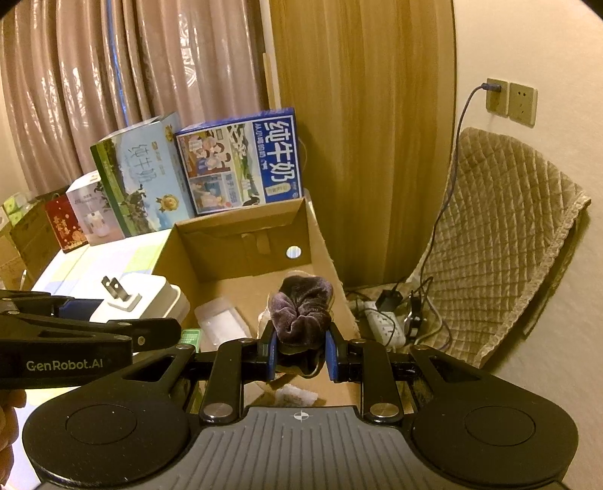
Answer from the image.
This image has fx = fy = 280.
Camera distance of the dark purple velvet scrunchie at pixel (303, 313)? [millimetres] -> Approx. 132 millimetres.
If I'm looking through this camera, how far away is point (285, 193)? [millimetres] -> Approx. 663 millimetres.
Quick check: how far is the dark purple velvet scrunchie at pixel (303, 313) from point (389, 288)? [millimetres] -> Approx. 794 millimetres.
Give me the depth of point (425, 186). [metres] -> Approx. 0.810 metres.
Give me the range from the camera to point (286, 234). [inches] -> Approx. 17.6 inches.
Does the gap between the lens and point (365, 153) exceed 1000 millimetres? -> No.
